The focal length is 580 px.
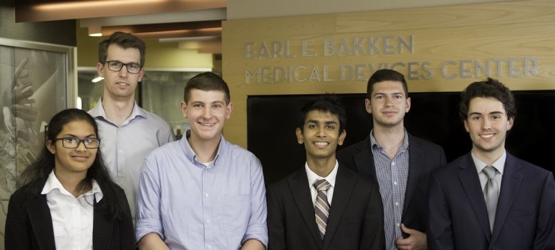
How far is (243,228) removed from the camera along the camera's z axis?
8.86 ft

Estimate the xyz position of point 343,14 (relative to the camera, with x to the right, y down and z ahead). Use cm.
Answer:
(44, -74, 388)

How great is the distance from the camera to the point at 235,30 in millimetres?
4141

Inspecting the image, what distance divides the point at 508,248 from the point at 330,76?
174 centimetres

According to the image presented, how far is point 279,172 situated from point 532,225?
1.75 metres

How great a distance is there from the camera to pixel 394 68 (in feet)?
12.3

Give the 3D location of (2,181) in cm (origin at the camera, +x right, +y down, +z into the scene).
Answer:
(-277, 57, 581)

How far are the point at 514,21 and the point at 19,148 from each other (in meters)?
4.86

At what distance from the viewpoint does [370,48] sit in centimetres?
380

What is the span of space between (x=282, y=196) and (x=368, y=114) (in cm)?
113

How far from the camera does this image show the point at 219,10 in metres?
5.37

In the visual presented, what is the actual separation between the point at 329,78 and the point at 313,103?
1033mm

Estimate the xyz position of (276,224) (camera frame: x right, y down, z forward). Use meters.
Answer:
(0.00, 0.47, 2.73)

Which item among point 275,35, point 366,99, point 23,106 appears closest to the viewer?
point 366,99

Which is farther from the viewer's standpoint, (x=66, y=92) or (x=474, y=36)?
(x=66, y=92)

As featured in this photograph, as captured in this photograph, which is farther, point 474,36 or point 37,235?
point 474,36

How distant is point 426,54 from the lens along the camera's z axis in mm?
3676

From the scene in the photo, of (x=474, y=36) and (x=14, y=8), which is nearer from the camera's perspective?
(x=474, y=36)

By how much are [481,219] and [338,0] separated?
1878 mm

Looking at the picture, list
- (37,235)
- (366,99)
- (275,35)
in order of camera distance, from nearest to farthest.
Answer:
(37,235) < (366,99) < (275,35)

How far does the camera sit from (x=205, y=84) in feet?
8.97

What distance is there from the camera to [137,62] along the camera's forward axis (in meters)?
3.02

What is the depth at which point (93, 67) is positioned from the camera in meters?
8.86
